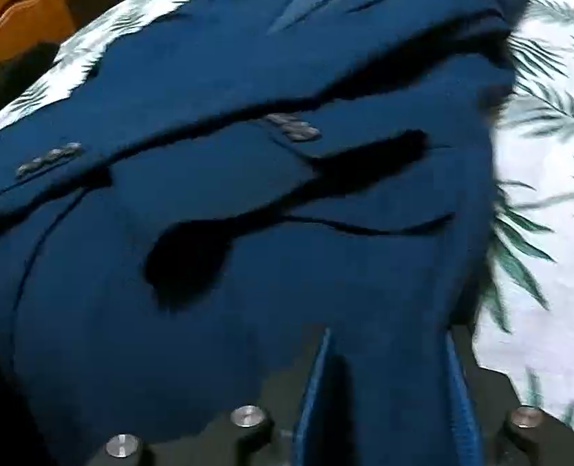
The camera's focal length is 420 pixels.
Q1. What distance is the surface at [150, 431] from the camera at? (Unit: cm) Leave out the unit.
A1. 12.0

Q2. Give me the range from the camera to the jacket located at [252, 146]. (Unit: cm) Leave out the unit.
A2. 19.4

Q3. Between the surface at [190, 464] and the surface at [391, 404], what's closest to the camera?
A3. surface at [190, 464]

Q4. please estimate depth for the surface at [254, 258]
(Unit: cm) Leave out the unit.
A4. 14.9

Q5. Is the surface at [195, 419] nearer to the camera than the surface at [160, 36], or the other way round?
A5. surface at [195, 419]

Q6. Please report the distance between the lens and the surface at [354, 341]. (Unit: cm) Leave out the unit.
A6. 11.8

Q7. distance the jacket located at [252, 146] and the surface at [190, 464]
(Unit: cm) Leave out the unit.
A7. 14.7

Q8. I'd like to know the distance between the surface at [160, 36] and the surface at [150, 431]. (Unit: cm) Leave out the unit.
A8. 43.6

